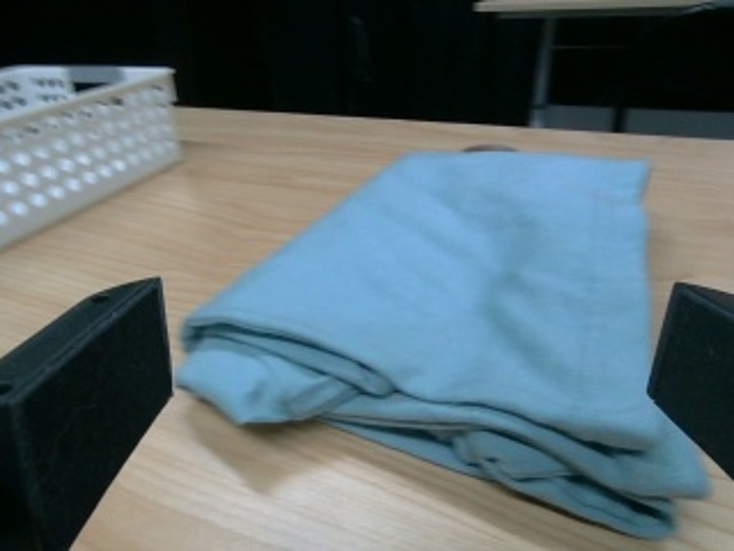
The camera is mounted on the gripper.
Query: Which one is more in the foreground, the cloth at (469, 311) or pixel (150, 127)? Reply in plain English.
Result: In the comparison between the cloth at (469, 311) and pixel (150, 127), the closer to the camera is the cloth at (469, 311).
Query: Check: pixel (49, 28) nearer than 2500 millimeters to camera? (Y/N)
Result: Y
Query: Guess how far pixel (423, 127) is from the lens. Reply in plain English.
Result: From the viewpoint of this photo, pixel (423, 127) is 529 millimeters away.
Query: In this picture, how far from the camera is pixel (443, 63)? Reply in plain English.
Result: Measured from the camera, pixel (443, 63) is 2023 millimeters away.
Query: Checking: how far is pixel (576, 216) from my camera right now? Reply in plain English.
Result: From where the picture was taken, pixel (576, 216) is about 225 millimeters away.
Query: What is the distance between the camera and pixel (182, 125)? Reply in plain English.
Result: The distance from the camera to pixel (182, 125) is 600 millimeters.
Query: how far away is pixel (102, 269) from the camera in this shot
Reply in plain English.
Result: The scene depth at pixel (102, 269) is 303 millimeters.
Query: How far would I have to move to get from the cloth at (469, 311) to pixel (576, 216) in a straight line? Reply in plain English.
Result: Taking depth into account, the cloth at (469, 311) and pixel (576, 216) are 68 millimeters apart.
